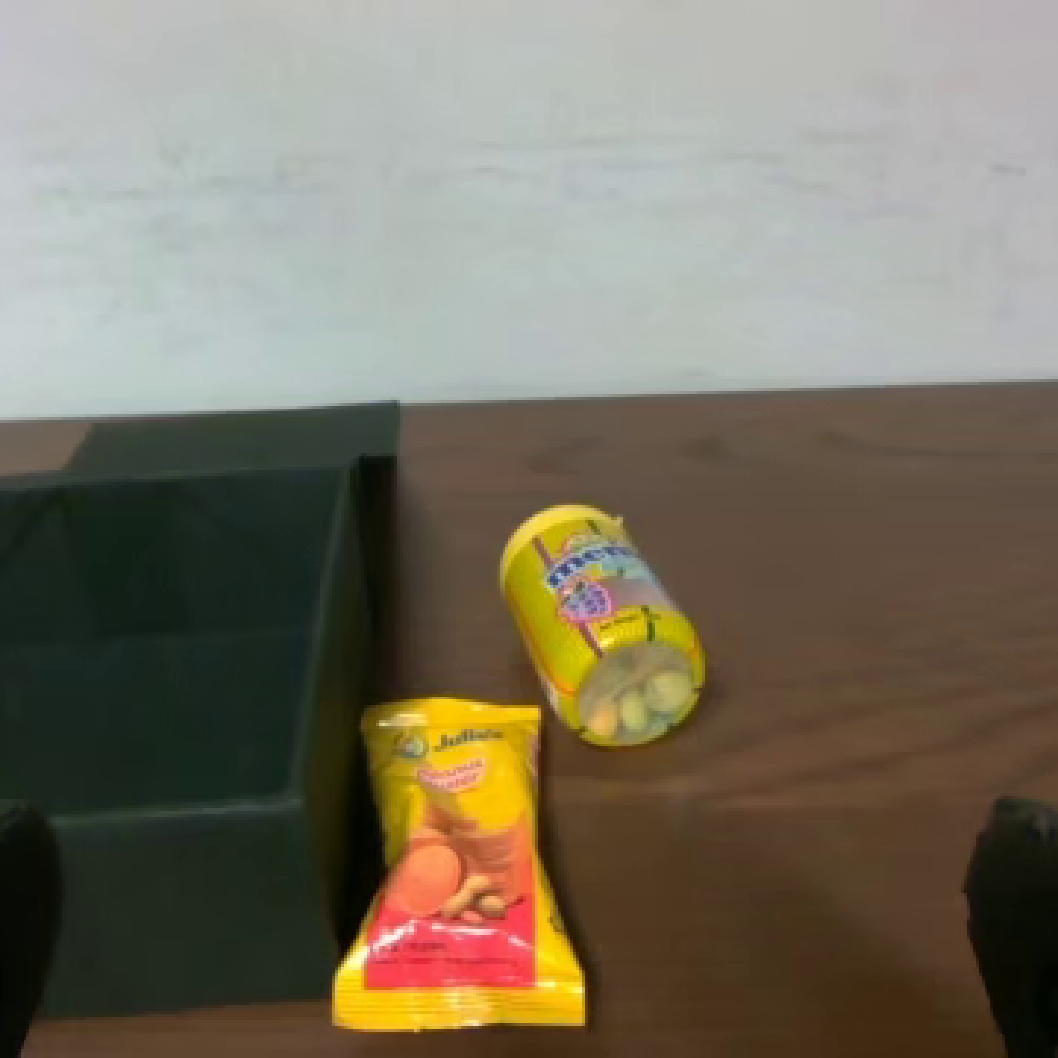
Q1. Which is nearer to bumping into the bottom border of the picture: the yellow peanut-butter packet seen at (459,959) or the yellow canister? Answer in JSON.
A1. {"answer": "the yellow peanut-butter packet"}

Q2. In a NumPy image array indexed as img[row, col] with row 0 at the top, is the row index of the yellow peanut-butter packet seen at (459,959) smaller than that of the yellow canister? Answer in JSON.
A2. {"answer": "no"}

